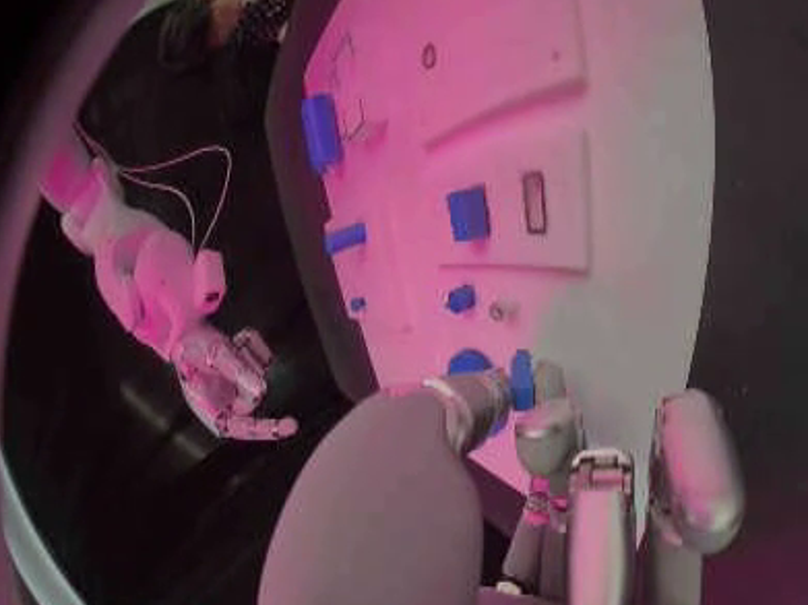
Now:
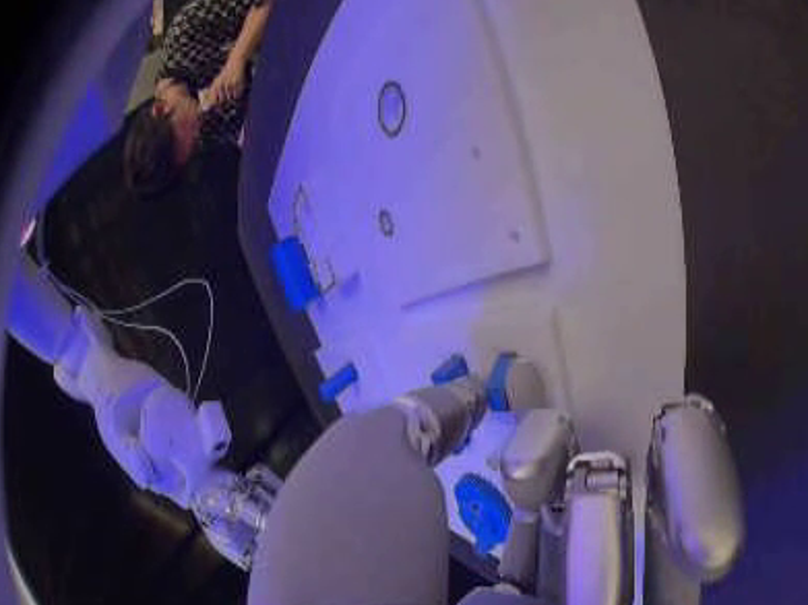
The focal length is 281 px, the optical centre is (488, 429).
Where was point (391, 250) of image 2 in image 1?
[429, 83]
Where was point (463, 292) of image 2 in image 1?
[495, 122]
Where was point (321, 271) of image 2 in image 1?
[350, 117]
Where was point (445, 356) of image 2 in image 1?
[465, 190]
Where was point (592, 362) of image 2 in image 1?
[619, 192]
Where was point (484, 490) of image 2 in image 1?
[478, 364]
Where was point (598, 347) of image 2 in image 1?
[627, 176]
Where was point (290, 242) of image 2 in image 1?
[322, 99]
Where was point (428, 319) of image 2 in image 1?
[453, 155]
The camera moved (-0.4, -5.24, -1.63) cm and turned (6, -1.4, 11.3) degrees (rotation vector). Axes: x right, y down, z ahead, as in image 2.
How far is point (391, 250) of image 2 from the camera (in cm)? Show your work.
Match in image 1: (429, 83)
Lens distortion: too large to triangulate
Depth by eye ≈ 14.4 cm
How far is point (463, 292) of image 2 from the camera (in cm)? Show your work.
Match in image 1: (495, 122)
Lens distortion: too large to triangulate
Depth by eye ≈ 13.5 cm
